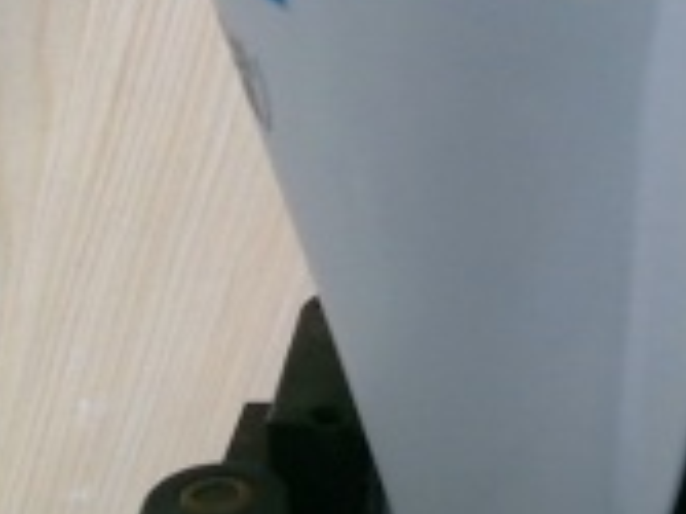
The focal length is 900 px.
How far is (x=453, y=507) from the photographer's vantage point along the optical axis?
7.1 centimetres

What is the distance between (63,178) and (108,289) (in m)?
0.057

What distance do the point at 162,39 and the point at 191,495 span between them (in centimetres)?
23.8

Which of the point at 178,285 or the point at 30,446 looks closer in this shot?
the point at 30,446

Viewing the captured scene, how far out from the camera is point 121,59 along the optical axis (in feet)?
0.909

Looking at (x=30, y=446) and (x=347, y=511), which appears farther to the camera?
(x=30, y=446)

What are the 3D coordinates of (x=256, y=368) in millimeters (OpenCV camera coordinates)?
(-45, 59, 475)

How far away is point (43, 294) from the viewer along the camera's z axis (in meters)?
0.288

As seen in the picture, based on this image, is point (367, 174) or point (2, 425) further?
point (2, 425)

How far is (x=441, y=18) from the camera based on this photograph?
50mm

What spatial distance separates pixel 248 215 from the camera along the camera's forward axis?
39.4 cm

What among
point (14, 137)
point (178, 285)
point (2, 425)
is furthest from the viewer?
point (178, 285)

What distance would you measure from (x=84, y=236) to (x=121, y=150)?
3.0 cm

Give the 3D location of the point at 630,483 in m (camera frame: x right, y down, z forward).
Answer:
(0.021, 0.017, 0.063)

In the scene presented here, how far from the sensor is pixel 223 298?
0.404 m

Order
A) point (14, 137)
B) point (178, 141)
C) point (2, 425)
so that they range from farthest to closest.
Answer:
1. point (178, 141)
2. point (2, 425)
3. point (14, 137)

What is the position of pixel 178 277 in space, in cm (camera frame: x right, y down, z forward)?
(-6.4, 0.9, 36.2)

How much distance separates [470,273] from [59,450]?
30.4 centimetres

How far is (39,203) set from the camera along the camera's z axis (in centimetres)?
27.0

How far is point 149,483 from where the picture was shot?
411mm

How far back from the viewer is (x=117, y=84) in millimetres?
280
